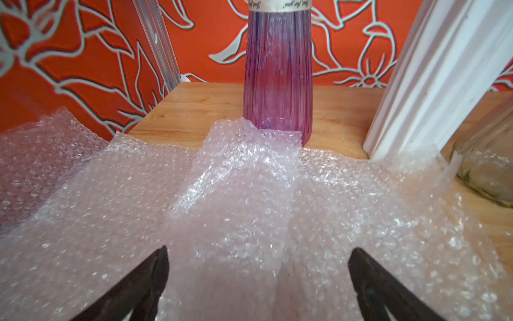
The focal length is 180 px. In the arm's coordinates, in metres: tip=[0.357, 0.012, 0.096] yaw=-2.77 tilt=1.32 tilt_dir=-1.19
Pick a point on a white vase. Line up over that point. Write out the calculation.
White vase: pixel (438, 83)
Spot straight below the gripper: (263, 293)
Offset right in the picture ≈ 0.167 m
Offset up in the picture ≈ 0.126 m
Picture right, in the arm's axes = (cos(yaw), sin(yaw)) = (cos(-2.77), sin(-2.77)) = (-0.932, -0.363)
Picture up, in the arm's axes = (-sin(yaw), cos(yaw)) = (0.363, -0.932)
Move = offset right × picture right + offset up × picture up = 0.167 × (-0.932, -0.363) + 0.126 × (0.363, -0.932) = (-0.110, -0.178) m
New position = tip + move = (0.357, 0.012) + (-0.110, -0.178) = (0.247, -0.166) m
Length of the move = √((-0.110)² + (-0.178)²) = 0.209 m
Lined up to begin with (within 0.02 m)? 0.209 ≥ 0.02, so no
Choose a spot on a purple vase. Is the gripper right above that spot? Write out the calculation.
Purple vase: pixel (277, 83)
Spot straight below the gripper: (263, 293)
Offset right in the picture ≈ 0.022 m
Offset up in the picture ≈ 0.162 m
Picture right, in the arm's axes = (cos(yaw), sin(yaw)) = (cos(-2.77), sin(-2.77)) = (-0.932, -0.363)
Picture up, in the arm's axes = (-sin(yaw), cos(yaw)) = (0.363, -0.932)
Move = offset right × picture right + offset up × picture up = 0.022 × (-0.932, -0.363) + 0.162 × (0.363, -0.932) = (0.038, -0.159) m
New position = tip + move = (0.357, 0.012) + (0.038, -0.159) = (0.395, -0.147) m
Length of the move = √(0.038² + (-0.159)²) = 0.163 m
Lined up (within 0.02 m)? 0.163 ≥ 0.02, so no
